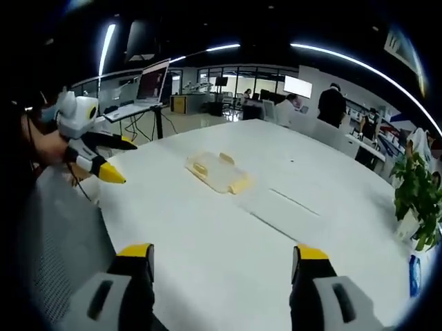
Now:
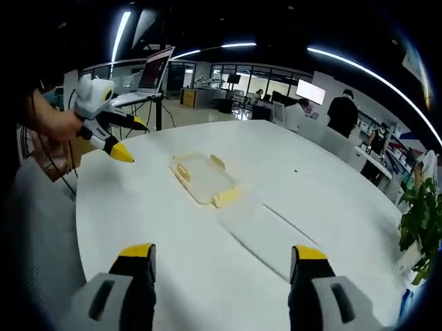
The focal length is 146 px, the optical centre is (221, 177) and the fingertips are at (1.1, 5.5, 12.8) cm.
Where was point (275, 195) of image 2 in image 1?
[279, 181]
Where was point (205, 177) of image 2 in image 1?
[220, 171]
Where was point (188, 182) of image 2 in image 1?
[207, 176]
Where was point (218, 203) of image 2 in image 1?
[235, 191]
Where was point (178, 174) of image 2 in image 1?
[195, 171]
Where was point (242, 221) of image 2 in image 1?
[257, 202]
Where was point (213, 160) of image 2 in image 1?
[222, 157]
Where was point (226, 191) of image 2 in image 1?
[239, 181]
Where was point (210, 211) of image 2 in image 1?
[228, 197]
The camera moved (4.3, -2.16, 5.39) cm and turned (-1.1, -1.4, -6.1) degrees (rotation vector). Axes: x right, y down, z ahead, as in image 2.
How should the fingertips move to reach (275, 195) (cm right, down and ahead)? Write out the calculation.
Match in image 1: (279, 181)
Lens distortion: too large to triangulate
Depth by eye ≈ 33.0 cm
Right of the camera ≈ 12.8 cm
Down from the camera ≈ 4.3 cm
From the fingertips = (right, down, depth) − fingertips = (12.8, 4.3, 33.0) − (1.1, 5.5, 12.8) = (11.7, -1.2, 20.2) cm
Is that point where the fingertips would close? no
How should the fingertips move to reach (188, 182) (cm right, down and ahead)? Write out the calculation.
Match in image 1: (207, 176)
Lens distortion: small
Corrected for the turn = (207, 176) rotated by (1.1, 1.4, 6.1) degrees = (211, 172)
Parallax in x = 211 − 188 = 23 px
Pixels from centre = 211 − 221 = -10 px
Depth = (focal length × move right − pixels from centre × move ahead) ÷ parallax = (146 × 4.3 − (-10) × 5.39) ÷ 23 = (627.8 − (-53.9)) ÷ 23 = 681.7 ÷ 23 = 29.6 cm
Right of the camera = (x − centre x) × depth ÷ focal length = (188 − 221) × 29.6 ÷ 146 = -6.7 cm
Down from the camera = (y − centre y) × depth ÷ focal length = (182 − 177) × 29.6 ÷ 146 = 1.0 cm
From the fingertips = (right, down, depth) − fingertips = (-6.7, 1.0, 29.6) − (1.1, 5.5, 12.8) = (-7.8, -4.5, 16.8) cm
Is that point where the fingertips would close? no
